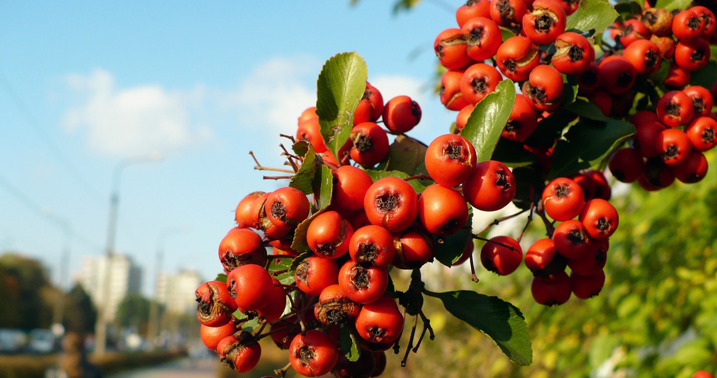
Before I do anything, I need to know how wide the green leaf located at (339, 97) is.

approximately 0.8 cm

So how far away from us is the hawthorn berry located at (489, 185) in this picture?

approximately 13.0 cm

What's the depth to the green leaf located at (339, 97)?

approximately 15.0 cm

Please compute the straight-line distance between the thin stem located at (502, 219) and the green leaf located at (339, 97).

approximately 3.9 cm

